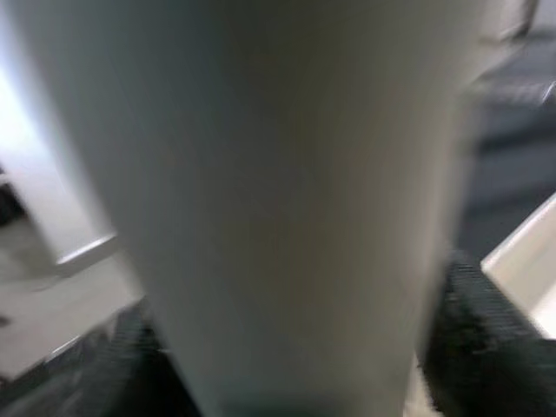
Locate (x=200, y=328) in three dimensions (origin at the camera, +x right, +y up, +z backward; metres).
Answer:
(-0.015, -0.024, -0.067)

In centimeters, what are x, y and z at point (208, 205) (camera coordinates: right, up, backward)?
(-1.1, 0.0, -5.3)

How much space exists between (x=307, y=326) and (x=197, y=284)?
0.021 meters

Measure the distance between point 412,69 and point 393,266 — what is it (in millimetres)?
31

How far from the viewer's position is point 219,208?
5.3 cm

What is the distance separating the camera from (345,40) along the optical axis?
4.2 centimetres

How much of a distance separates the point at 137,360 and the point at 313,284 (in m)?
0.035

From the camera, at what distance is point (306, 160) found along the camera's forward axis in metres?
0.049

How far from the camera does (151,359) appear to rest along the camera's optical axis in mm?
65

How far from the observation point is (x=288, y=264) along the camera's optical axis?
0.185 ft

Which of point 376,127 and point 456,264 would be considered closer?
point 376,127

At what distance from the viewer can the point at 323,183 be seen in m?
0.050

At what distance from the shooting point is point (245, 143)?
0.158 ft

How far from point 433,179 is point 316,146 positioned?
21 millimetres

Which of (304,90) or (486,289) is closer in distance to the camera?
(304,90)

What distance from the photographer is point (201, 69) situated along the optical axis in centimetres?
4.4

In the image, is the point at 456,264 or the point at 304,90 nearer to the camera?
the point at 304,90

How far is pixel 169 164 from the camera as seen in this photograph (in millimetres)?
51

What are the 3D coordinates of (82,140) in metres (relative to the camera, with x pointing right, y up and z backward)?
(-0.030, 0.010, -0.054)

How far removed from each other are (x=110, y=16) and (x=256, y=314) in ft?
0.162

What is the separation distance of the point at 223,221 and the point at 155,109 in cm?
1.9
